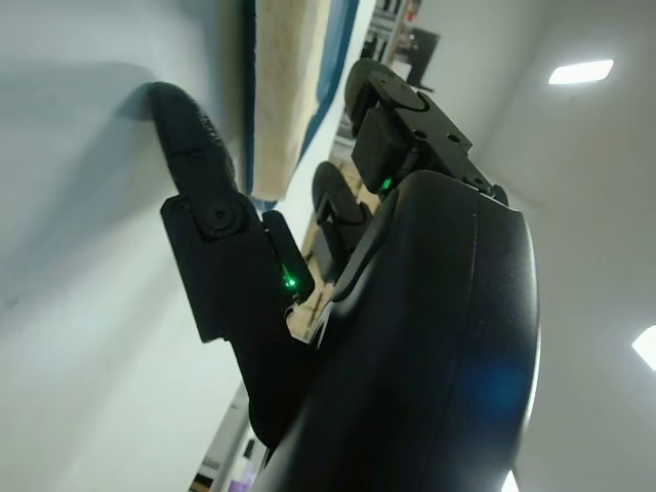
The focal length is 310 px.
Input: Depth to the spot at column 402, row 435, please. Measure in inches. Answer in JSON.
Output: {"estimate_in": 1.9}
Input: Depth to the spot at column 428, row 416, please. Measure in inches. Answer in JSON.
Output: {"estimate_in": 1.9}
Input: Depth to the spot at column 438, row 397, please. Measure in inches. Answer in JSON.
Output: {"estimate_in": 2.0}
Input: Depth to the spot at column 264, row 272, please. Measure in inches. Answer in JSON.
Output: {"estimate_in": 2.8}
